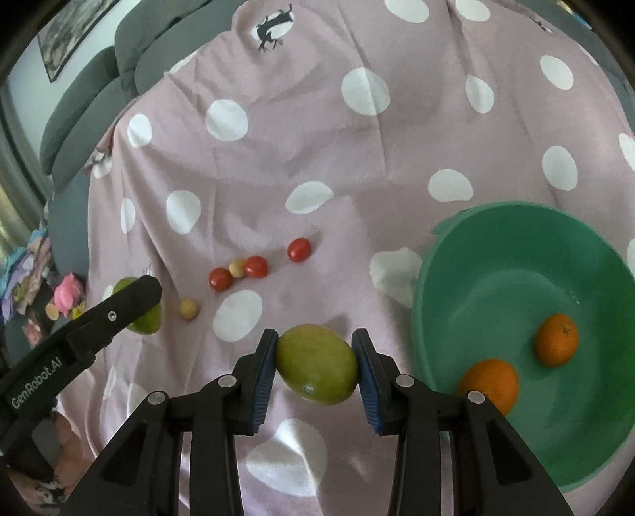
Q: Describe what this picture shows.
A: A black gripper is at a green oval fruit over a pink cloth with white dots, with small red and yellowish round fruits nearby and a green bowl holding two orange fruits.
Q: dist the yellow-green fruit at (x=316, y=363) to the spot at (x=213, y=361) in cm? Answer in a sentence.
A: The yellow-green fruit at (x=316, y=363) and the spot at (x=213, y=361) sit about 18.8 cm from each other.
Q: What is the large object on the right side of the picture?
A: A green bowl
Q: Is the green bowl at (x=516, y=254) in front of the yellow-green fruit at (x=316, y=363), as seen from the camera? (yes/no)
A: no
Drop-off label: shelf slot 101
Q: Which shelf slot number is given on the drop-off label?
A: The label gives shelf slot 101.
